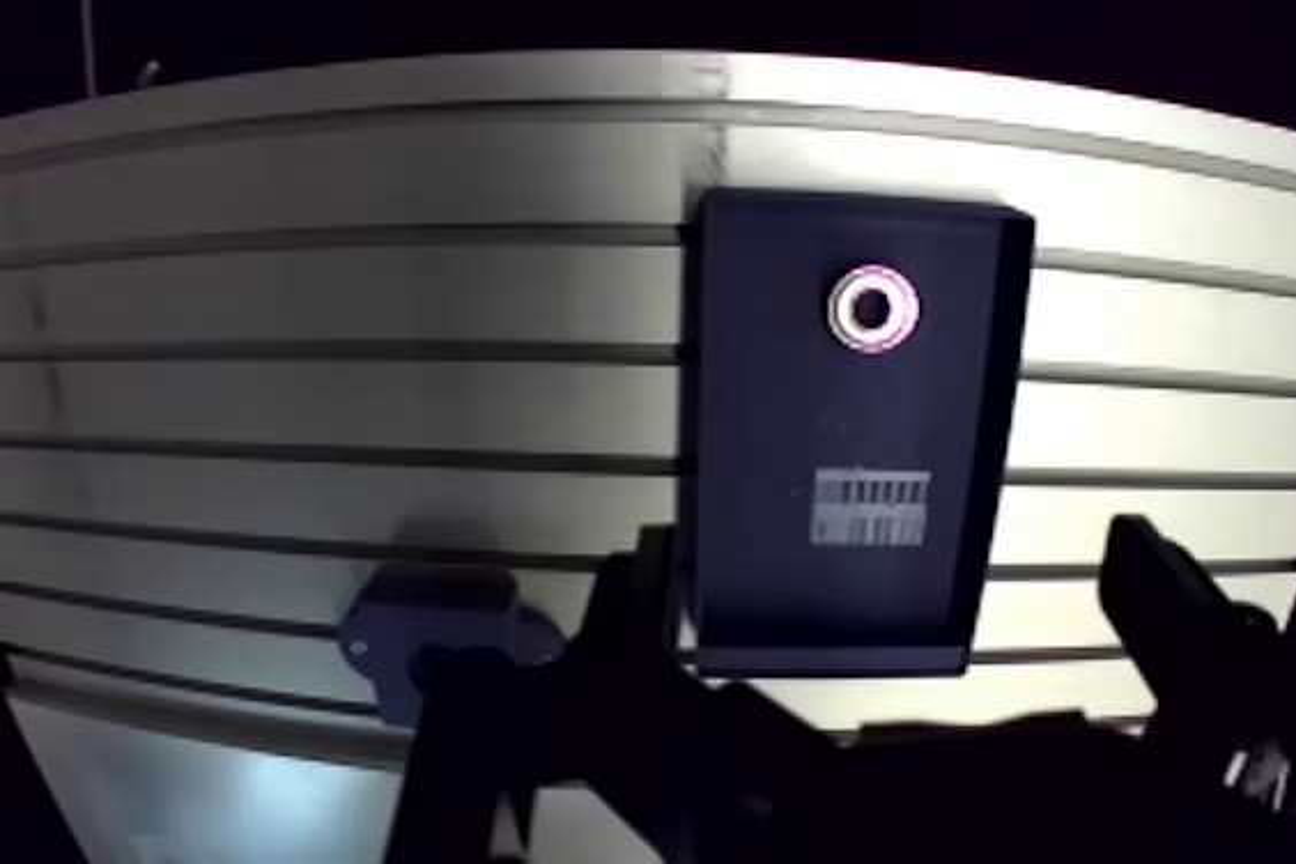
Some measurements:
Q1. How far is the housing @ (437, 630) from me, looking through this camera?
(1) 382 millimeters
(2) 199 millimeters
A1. 1

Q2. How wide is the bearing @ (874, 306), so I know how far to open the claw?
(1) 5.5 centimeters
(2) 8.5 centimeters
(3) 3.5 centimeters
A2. 3

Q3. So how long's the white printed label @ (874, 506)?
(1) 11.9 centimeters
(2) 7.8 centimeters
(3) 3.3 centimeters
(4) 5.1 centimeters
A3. 4

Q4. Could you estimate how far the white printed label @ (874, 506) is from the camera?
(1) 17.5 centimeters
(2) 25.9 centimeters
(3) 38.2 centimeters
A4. 3

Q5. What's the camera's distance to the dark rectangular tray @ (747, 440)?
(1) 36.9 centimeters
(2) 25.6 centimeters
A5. 1

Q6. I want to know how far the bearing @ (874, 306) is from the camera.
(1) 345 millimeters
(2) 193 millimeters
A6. 1

